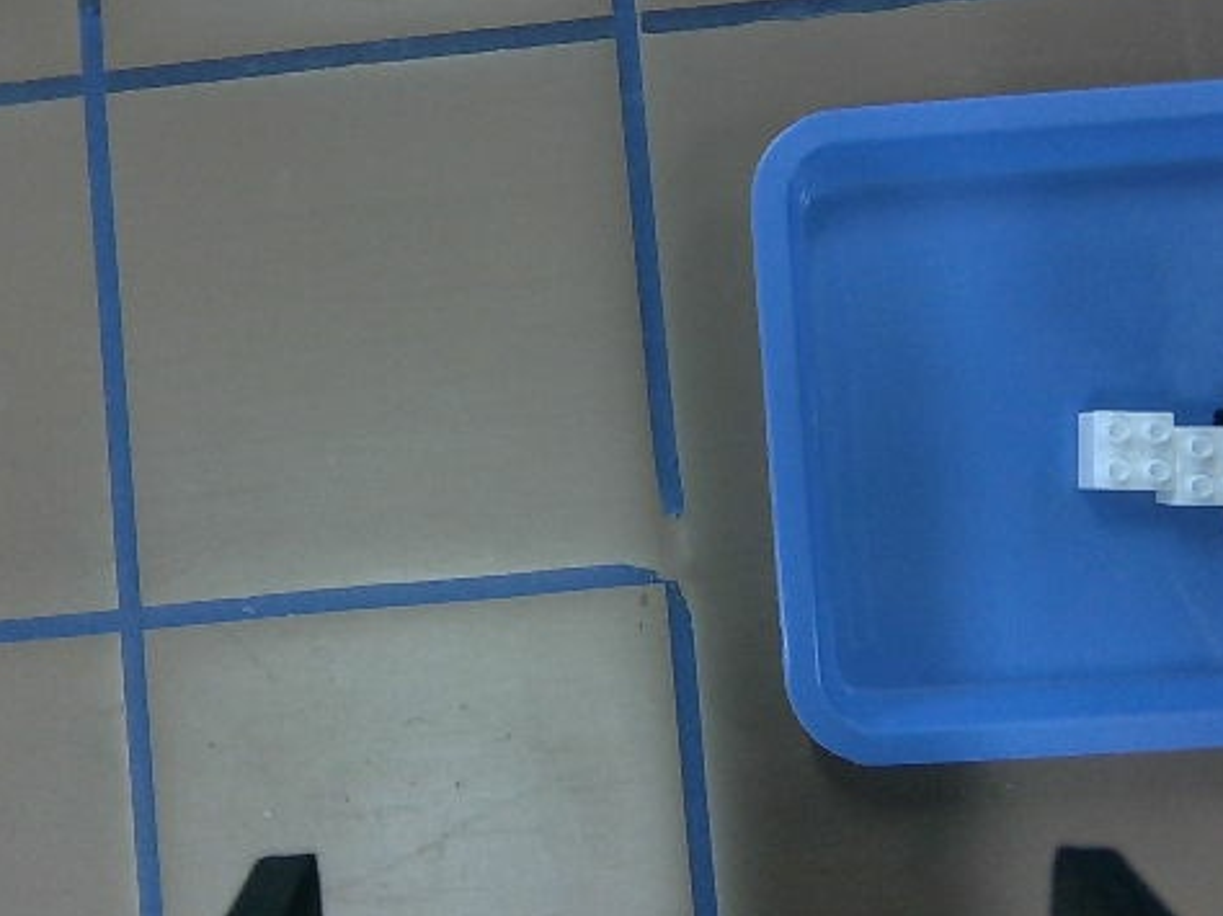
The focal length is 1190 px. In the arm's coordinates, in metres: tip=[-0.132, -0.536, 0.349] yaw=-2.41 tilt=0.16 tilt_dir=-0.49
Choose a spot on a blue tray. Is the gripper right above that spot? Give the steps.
Blue tray: at (986, 269)
Spot straight below the gripper: (677, 606)
Error right in the image: about 0.135 m
Error up in the image: about 0.143 m
Image right, in the arm's axes = (cos(yaw), sin(yaw)) = (cos(-2.41), sin(-2.41)) = (-0.744, -0.668)
Image up, in the arm's axes = (-sin(yaw), cos(yaw)) = (0.668, -0.744)
Move = error right * image right + error up * image up = 0.135 * (-0.744, -0.668) + 0.143 * (0.668, -0.744) = (-0.005, -0.197) m
Goal = tip + move = (-0.132, -0.536) + (-0.005, -0.197) = (-0.137, -0.733) m
Length of the move = sqrt((-0.005)^2 + (-0.197)^2) = 0.197 m
Lined up (within 0.02 m)? 0.197 >= 0.02, so no
